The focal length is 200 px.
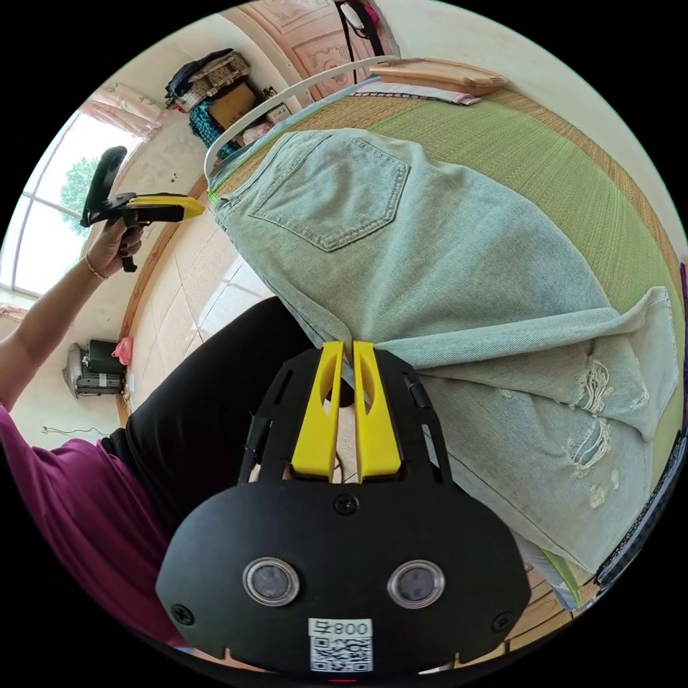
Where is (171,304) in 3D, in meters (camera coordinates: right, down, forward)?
(-1.522, -0.388, 1.321)

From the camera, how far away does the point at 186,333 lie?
3.861 ft

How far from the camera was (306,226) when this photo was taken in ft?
0.738

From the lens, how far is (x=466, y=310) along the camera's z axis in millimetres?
163

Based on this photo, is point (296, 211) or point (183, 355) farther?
point (183, 355)

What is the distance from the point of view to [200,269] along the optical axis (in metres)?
1.221

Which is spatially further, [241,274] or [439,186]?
[241,274]

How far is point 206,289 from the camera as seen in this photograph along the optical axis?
1154 millimetres

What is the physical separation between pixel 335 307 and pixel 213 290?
1308mm

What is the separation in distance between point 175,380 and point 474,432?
1.162 ft

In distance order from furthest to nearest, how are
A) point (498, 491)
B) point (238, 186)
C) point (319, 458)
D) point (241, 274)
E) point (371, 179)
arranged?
point (241, 274)
point (238, 186)
point (371, 179)
point (498, 491)
point (319, 458)

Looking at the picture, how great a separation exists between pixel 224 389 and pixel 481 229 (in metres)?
0.338

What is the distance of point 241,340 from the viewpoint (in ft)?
0.768

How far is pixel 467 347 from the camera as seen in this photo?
0.467 feet

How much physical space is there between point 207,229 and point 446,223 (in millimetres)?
1916

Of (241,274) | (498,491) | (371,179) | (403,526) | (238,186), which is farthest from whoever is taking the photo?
(241,274)

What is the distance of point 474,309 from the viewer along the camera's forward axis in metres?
0.161

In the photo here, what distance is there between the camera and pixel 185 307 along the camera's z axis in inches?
48.27

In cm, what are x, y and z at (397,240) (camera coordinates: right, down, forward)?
(5.2, -11.4, 18.9)

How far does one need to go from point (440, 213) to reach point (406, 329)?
13.2cm

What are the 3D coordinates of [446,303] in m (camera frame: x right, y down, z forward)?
(0.090, -0.042, 0.169)

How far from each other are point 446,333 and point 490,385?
2.54 inches

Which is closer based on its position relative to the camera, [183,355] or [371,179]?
[371,179]
